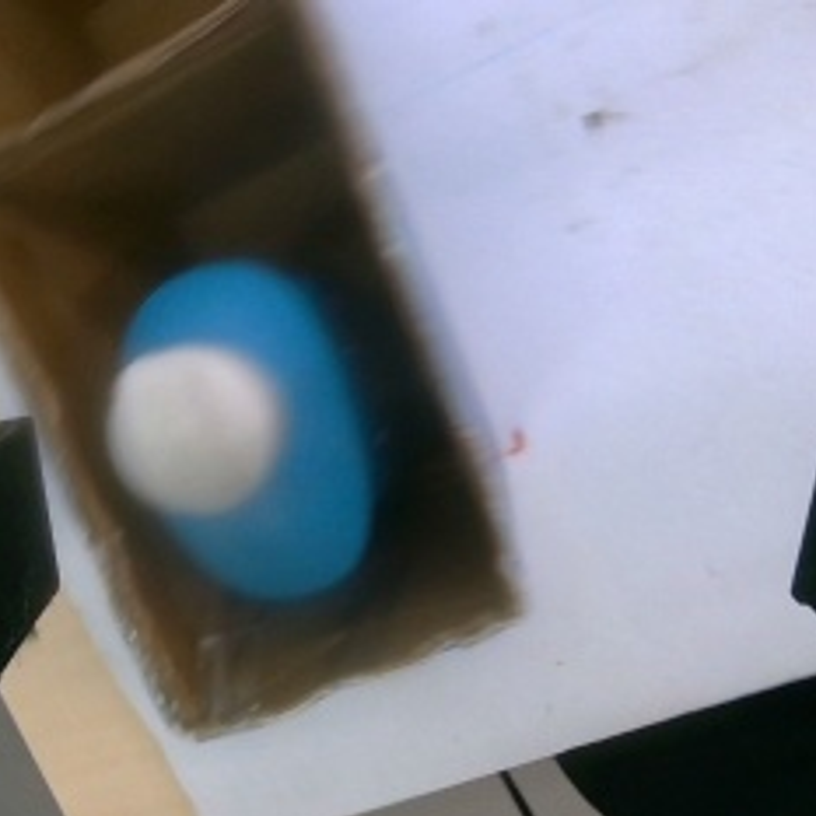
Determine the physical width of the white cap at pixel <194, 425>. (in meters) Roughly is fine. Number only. 0.03
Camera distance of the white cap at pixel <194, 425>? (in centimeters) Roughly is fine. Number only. 14
